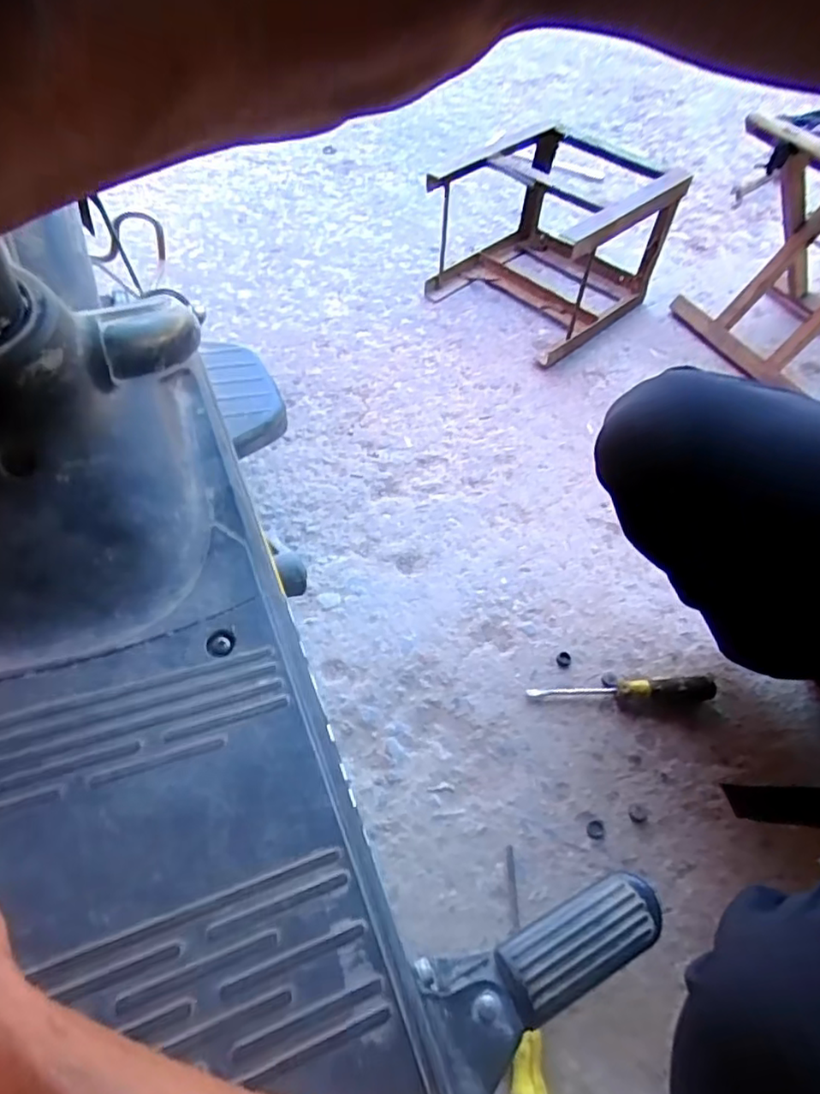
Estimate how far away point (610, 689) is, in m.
0.630
